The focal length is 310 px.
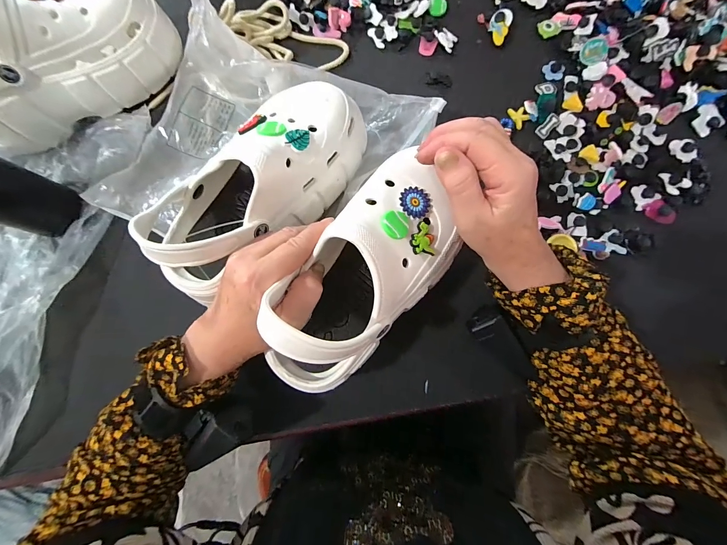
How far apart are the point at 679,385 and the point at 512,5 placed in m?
1.051

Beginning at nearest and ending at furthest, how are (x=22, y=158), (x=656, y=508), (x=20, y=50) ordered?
(x=656, y=508) → (x=20, y=50) → (x=22, y=158)

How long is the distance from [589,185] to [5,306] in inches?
24.62

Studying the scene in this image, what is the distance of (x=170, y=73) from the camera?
38.2cm

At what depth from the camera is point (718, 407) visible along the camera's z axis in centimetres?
79.7

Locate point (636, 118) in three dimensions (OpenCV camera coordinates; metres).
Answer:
(0.295, -0.166, 0.340)

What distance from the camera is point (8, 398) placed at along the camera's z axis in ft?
1.038

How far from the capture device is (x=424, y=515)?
26.2cm

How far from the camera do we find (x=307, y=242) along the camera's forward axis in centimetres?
23.3

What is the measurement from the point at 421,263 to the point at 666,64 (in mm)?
372

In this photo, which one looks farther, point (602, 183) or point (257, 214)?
point (602, 183)

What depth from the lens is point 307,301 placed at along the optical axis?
0.780ft

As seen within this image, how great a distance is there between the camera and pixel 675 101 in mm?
339

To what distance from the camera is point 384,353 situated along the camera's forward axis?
338 mm

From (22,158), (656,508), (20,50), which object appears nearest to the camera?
(656,508)

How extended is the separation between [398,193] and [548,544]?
11.87 inches

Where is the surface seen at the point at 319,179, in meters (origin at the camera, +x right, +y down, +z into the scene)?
(-0.042, -0.088, 0.299)

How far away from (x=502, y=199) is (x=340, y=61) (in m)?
0.300

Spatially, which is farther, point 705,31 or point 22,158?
point 22,158

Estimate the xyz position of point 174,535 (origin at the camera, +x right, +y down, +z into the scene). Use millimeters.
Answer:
(-153, 212, 254)

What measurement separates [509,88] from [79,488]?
0.565 meters

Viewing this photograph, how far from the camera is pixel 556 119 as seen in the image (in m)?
0.349

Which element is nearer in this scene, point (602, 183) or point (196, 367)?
point (196, 367)
